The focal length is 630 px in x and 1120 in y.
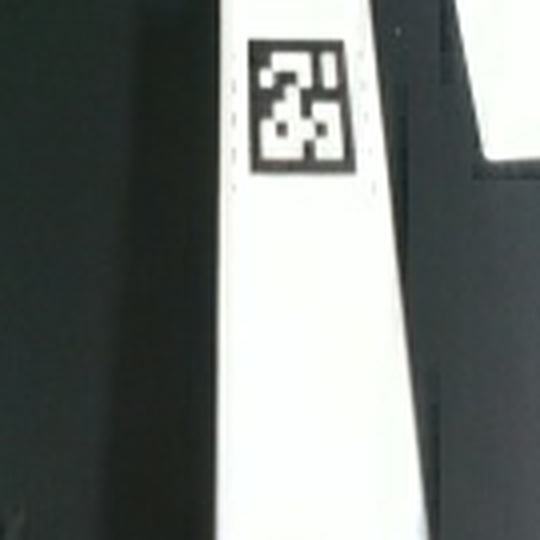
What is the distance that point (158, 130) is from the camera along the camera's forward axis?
0.153 m

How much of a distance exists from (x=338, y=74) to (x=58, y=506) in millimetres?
71

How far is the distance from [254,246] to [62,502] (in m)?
0.048

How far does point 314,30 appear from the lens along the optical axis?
126mm

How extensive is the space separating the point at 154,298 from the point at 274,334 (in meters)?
0.044

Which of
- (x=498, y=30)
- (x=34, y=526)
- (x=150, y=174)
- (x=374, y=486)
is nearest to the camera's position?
(x=374, y=486)

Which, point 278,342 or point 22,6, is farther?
point 22,6

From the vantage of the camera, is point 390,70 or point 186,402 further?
point 390,70

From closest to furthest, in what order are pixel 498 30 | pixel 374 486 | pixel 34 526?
1. pixel 374 486
2. pixel 34 526
3. pixel 498 30

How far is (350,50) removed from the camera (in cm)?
12.4

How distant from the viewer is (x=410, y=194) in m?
0.150

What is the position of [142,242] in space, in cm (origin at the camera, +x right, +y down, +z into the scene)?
(-2.9, -0.4, 14.2)

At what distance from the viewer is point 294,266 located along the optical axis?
10.6 cm

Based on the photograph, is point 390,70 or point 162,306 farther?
point 390,70

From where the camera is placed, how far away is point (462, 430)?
0.131 meters

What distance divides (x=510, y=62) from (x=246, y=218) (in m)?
0.091

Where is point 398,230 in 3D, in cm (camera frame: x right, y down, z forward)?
(3.0, -0.5, 14.7)

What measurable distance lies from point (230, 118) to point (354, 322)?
3.3cm

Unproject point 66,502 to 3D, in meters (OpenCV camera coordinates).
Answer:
(-0.039, 0.025, 0.121)

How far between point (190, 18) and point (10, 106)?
0.047 metres

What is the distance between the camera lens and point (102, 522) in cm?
12.0

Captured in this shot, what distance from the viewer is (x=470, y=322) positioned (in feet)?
0.458

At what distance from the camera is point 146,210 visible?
0.145 m
